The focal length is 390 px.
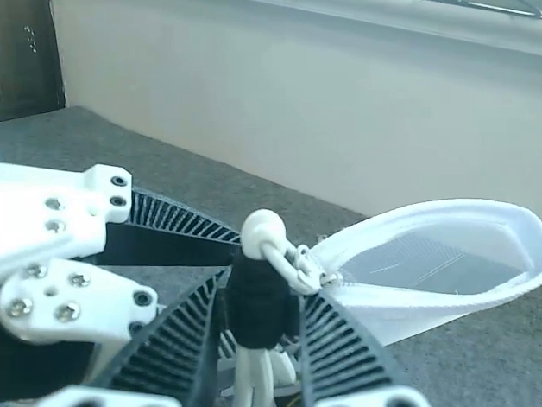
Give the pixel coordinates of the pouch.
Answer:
(427,257)

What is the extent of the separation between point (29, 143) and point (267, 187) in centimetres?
37.1

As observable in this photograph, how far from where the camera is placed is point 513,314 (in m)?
0.41

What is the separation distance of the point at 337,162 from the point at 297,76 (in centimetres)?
12.5

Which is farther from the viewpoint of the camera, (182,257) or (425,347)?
(425,347)

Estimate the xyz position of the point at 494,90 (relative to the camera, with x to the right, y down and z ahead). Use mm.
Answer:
(237, -120, 407)

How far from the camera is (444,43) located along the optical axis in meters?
0.41

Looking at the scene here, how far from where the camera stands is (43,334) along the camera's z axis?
0.10m

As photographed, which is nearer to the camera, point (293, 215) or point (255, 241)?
point (255, 241)

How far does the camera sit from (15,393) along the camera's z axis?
112 mm

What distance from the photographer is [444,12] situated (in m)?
0.37

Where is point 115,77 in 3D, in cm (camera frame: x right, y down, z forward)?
(-26.3, -21.3, 66.8)

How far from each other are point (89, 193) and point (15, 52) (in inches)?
25.17

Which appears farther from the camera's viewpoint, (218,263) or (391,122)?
(391,122)

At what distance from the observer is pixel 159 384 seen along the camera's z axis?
0.08 meters

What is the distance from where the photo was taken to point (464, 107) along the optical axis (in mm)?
429

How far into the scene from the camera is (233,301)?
108 millimetres

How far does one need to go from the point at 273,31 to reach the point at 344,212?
10.04 inches
